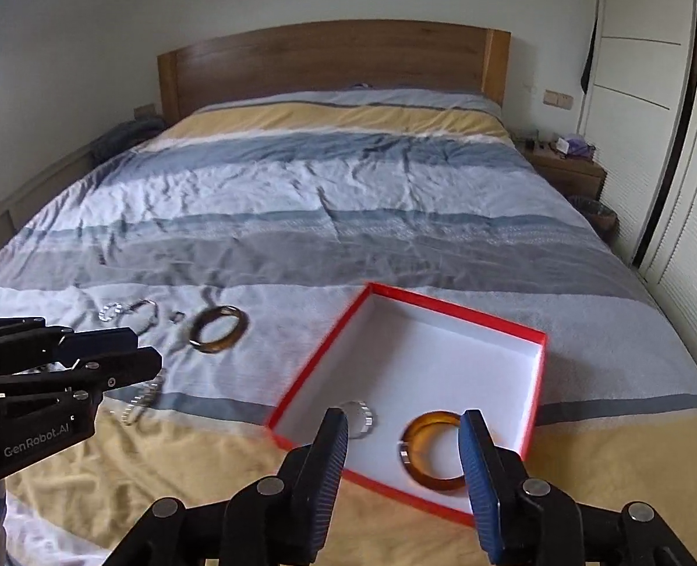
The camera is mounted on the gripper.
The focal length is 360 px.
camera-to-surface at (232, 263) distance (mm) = 543
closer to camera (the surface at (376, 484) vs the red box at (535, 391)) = surface at (376, 484)
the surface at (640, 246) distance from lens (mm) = 1121
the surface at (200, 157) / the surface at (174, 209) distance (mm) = 438
